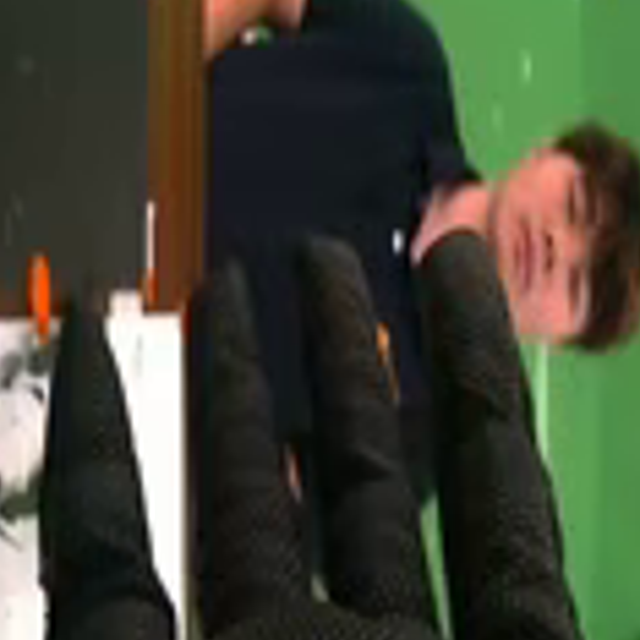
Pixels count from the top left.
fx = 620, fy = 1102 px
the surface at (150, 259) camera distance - 39 cm
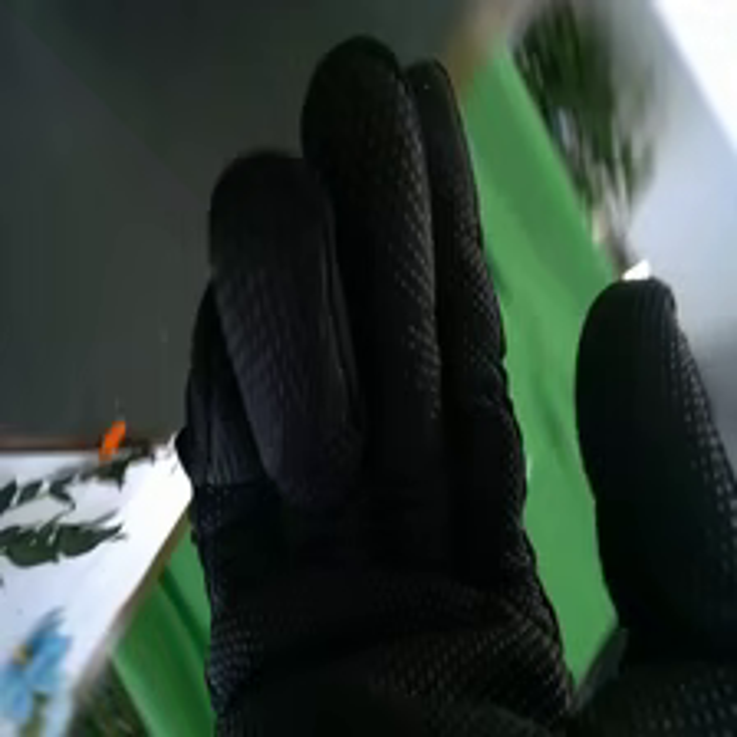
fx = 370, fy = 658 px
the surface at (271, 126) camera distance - 21 cm
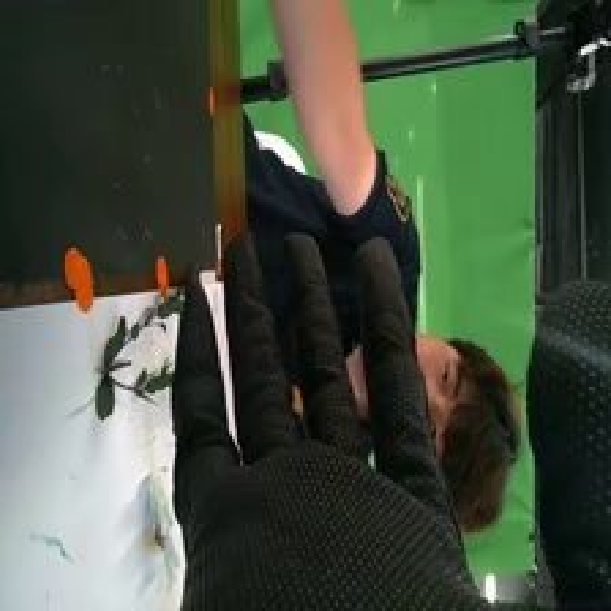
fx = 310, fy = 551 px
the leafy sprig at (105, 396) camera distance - 19 cm
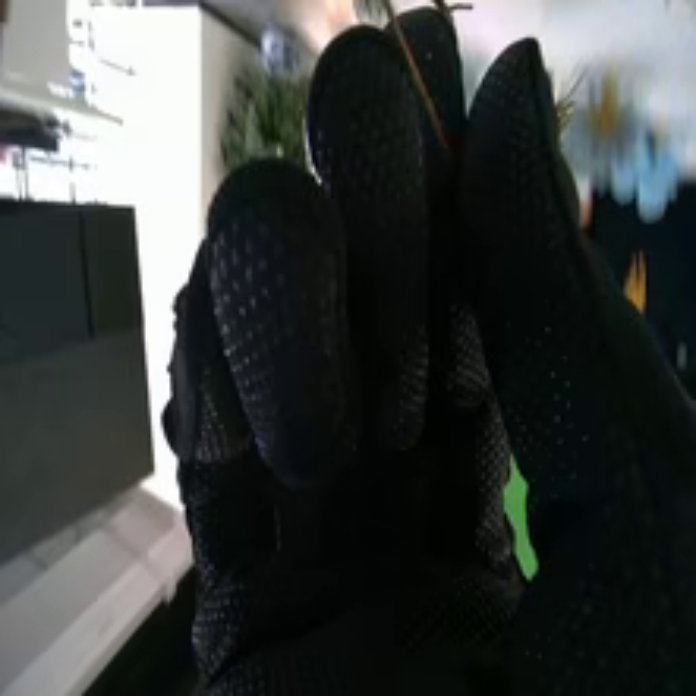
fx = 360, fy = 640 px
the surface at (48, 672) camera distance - 216 cm
